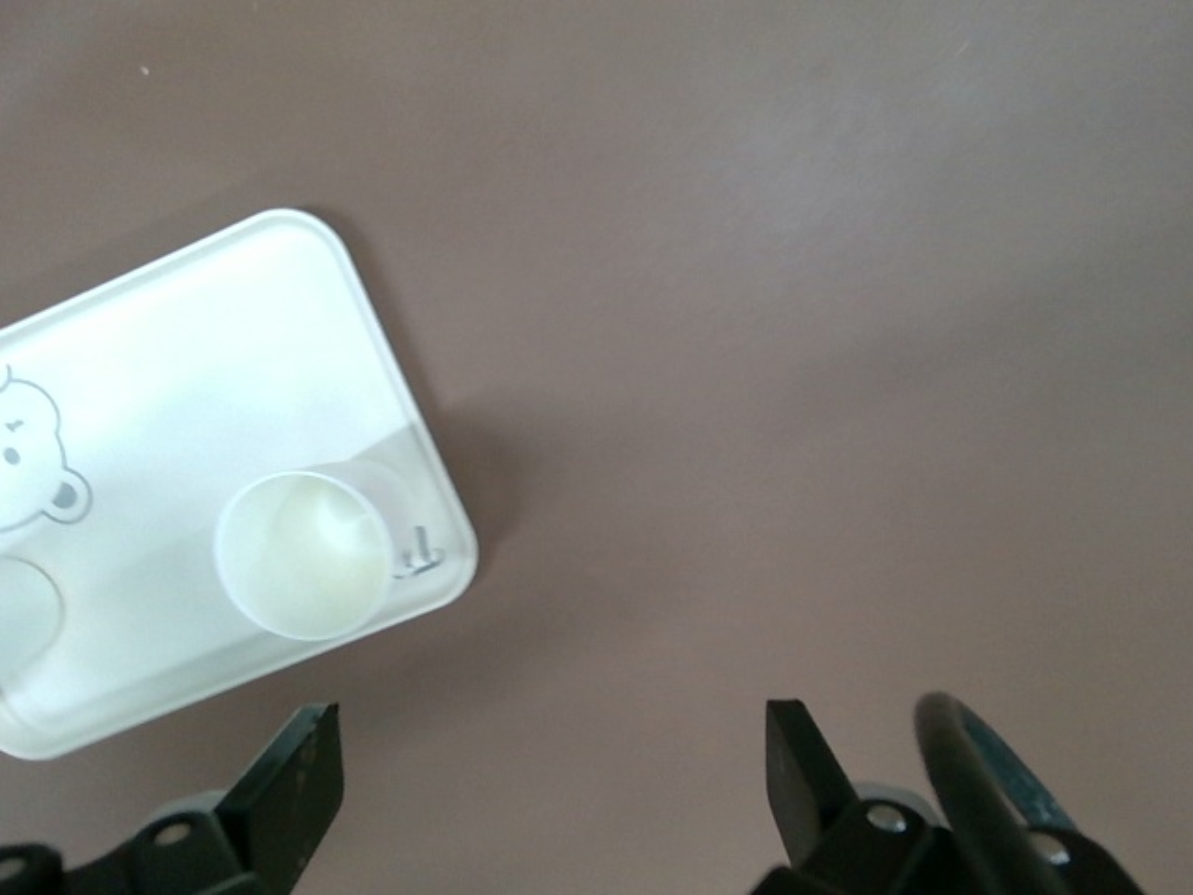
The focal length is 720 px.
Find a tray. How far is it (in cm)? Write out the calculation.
Pixel: (230, 364)
Endpoints: (97, 288), (252, 678)
Size in the image = sqrt((252 - 97)^2 + (678 - 288)^2) = 420 px
Actual size ≈ 22.4 cm
Depth = focal length * actual size / size in the image = 720 * 22.4 / 420 = 38.4 cm
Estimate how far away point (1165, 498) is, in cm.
38.0
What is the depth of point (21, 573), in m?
0.396
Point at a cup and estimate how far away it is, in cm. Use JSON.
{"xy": [304, 536], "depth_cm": 39.1}
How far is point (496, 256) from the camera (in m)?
0.366
